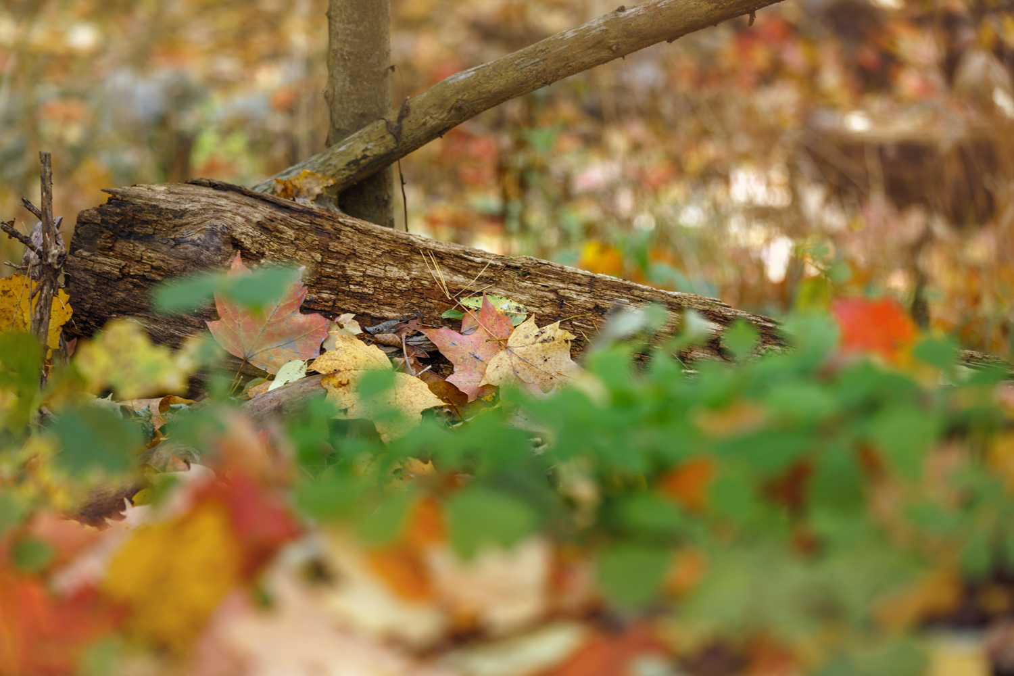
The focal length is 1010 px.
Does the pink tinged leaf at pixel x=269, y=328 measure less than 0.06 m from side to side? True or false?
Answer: false
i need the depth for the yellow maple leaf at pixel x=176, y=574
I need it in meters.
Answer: 0.52
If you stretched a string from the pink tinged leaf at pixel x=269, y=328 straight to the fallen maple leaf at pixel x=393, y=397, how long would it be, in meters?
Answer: 0.16
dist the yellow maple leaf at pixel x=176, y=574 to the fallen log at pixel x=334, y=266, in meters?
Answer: 0.48
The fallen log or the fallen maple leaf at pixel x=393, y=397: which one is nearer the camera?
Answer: fallen maple leaf
